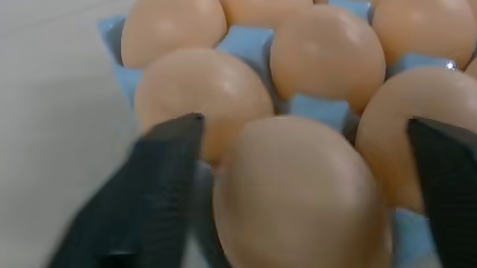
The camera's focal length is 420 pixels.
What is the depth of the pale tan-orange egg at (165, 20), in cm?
16.1
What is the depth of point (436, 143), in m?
0.091
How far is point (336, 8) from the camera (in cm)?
14.5
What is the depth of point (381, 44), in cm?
16.0
